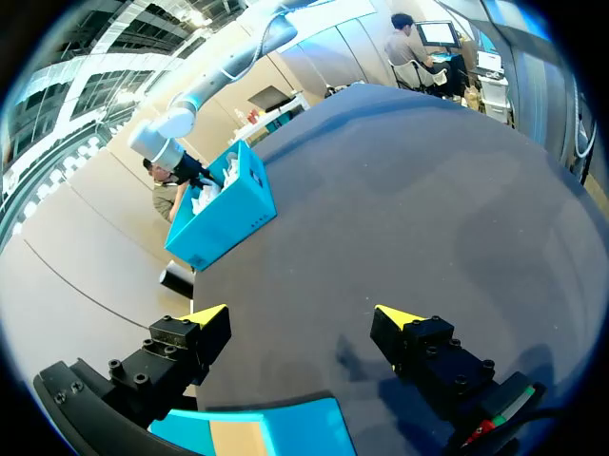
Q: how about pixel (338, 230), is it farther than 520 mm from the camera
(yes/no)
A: no
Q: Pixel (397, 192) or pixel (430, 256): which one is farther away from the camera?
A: pixel (397, 192)
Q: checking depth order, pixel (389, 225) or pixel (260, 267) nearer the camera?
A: pixel (389, 225)
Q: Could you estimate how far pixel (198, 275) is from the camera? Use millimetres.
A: 550
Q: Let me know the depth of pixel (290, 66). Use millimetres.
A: 1633
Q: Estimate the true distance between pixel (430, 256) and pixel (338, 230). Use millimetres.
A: 174
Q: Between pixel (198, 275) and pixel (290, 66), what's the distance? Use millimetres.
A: 2245
